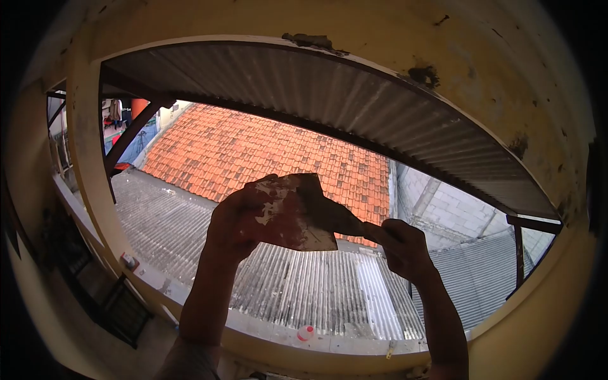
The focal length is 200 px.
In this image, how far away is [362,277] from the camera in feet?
9.61

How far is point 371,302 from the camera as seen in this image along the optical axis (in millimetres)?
2498

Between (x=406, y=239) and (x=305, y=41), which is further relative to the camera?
(x=305, y=41)

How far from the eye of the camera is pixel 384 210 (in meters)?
4.55

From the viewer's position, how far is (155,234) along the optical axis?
249.8 cm

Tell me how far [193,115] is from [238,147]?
2.55 meters

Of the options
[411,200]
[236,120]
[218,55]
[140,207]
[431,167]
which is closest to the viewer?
[218,55]

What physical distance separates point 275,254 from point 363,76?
314.4cm

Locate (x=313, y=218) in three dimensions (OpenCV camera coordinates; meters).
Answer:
(0.015, 0.042, 0.266)

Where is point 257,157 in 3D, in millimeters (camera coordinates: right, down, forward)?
(-1132, -770, 4764)

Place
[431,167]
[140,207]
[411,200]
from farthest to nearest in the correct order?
[411,200], [140,207], [431,167]

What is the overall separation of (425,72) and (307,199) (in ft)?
1.14

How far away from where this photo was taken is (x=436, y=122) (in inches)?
23.28

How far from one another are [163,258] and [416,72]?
120.24 inches

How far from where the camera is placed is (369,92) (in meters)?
0.60

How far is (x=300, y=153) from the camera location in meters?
5.09

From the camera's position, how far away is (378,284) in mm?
2854

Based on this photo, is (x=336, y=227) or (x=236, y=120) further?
(x=236, y=120)

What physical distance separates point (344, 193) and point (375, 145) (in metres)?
3.46

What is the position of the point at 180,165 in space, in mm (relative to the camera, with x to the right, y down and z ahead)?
(-3103, -578, 4248)

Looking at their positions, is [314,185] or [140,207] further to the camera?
[140,207]

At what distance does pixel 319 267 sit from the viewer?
315.1cm

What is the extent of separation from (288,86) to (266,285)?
2507 mm
